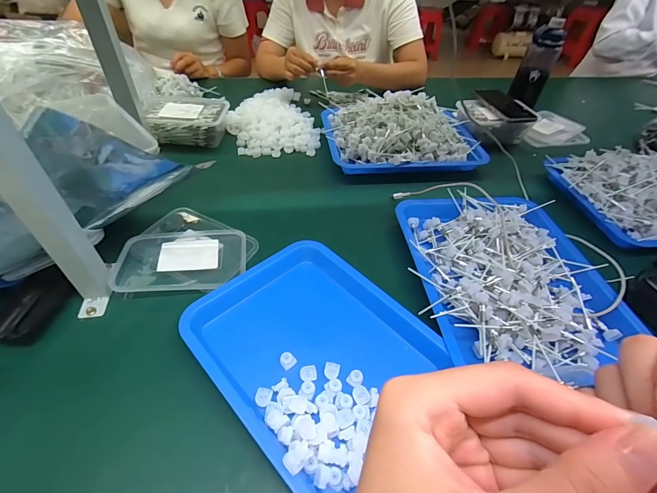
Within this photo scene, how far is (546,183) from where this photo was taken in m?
0.691

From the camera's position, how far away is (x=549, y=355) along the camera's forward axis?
394mm

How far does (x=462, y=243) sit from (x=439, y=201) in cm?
8.6

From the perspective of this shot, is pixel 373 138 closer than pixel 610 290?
No

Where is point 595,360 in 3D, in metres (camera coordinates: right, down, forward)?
(0.318, 0.136, 0.400)

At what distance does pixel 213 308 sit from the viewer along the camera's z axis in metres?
0.424

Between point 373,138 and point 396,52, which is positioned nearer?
point 373,138

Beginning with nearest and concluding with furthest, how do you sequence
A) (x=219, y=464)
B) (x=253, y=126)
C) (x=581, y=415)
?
(x=581, y=415) → (x=219, y=464) → (x=253, y=126)

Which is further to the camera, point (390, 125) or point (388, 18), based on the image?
point (388, 18)

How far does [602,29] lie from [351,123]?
3.761ft

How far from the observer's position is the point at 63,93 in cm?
75.8

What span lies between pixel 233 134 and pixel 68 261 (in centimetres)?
46.9

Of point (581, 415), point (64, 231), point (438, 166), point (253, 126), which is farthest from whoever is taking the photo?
point (253, 126)

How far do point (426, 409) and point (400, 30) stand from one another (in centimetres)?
108.9

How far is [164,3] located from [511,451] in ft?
4.052

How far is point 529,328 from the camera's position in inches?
15.15

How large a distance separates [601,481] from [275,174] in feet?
2.150

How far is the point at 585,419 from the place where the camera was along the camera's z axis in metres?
0.111

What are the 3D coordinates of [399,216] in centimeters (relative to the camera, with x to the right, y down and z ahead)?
(11.6, -4.9, 54.8)

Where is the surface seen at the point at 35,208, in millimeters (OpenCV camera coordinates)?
(-294, -39, 337)

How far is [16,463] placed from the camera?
30.9 centimetres

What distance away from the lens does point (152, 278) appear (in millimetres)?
455

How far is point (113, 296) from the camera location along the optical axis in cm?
44.3
